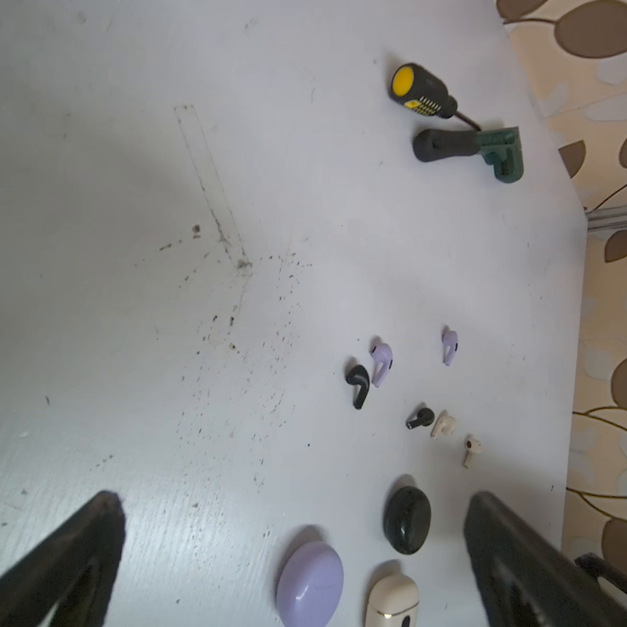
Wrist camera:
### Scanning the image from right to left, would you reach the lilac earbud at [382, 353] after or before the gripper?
before

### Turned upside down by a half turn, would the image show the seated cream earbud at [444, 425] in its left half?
yes

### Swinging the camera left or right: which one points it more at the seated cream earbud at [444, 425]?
right

